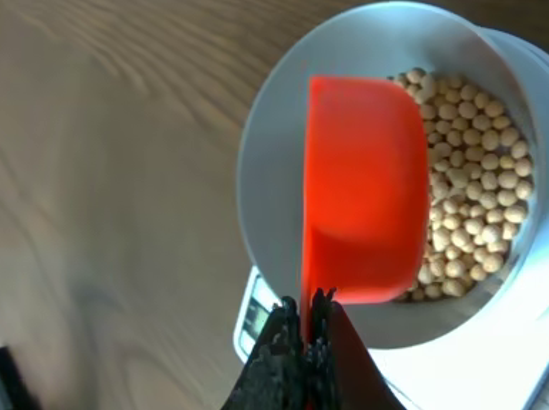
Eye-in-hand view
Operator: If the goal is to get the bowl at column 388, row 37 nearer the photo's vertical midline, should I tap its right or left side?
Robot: Right
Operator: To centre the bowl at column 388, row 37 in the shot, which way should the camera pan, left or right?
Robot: Right
